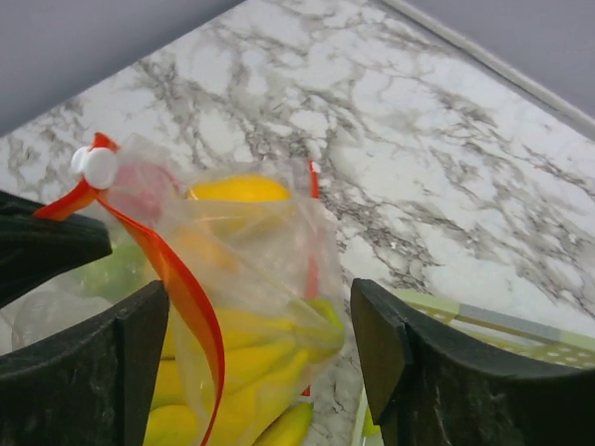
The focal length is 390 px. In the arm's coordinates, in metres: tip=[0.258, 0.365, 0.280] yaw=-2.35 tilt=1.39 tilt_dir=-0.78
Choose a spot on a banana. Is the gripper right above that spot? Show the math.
Banana: pixel (279, 441)
Where the gripper would land: (276, 388)
Error right in the image ~ 0.003 m
Error up in the image ~ -0.047 m
Image right, in the arm's axes = (cos(yaw), sin(yaw)) = (cos(-2.35), sin(-2.35)) = (-0.703, -0.711)
Image up, in the arm's axes = (-sin(yaw), cos(yaw)) = (0.711, -0.703)
Move = error right * image right + error up * image up = 0.003 * (-0.703, -0.711) + (-0.047) * (0.711, -0.703) = (-0.036, 0.031) m
Goal = tip + move = (0.258, 0.365) + (-0.036, 0.031) = (0.222, 0.396) m
Distance to move = sqrt((-0.036)**2 + 0.031**2) = 0.048 m
Lined up (within 0.02 m)? 0.048 >= 0.02, so no
